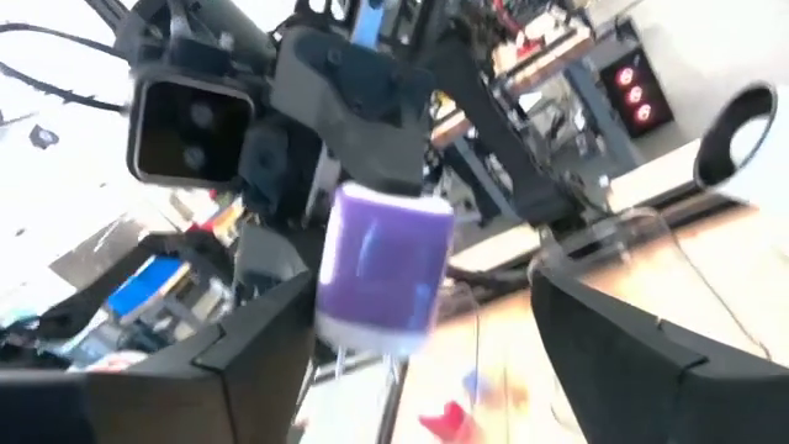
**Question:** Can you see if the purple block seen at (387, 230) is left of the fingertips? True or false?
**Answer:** True

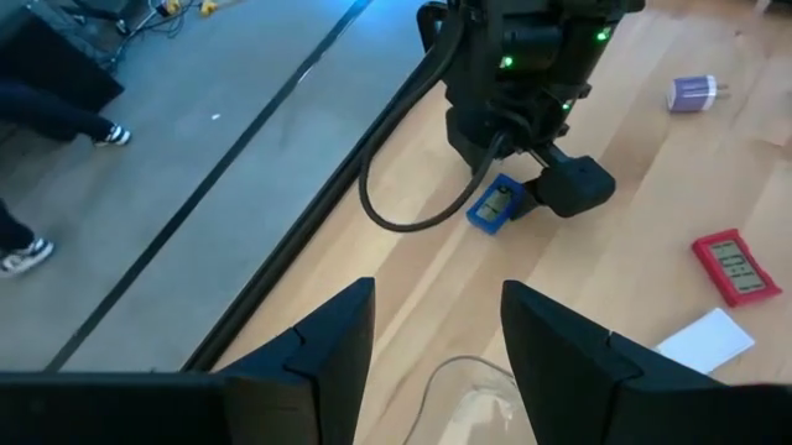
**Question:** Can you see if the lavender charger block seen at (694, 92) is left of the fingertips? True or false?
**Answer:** False

